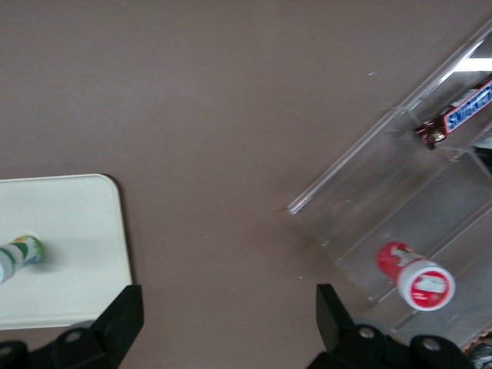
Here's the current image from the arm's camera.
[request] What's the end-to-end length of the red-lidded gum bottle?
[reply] 0.107 m
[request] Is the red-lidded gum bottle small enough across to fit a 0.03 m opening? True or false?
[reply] false
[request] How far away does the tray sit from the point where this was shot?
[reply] 0.495 m
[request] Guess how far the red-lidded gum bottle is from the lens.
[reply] 0.323 m
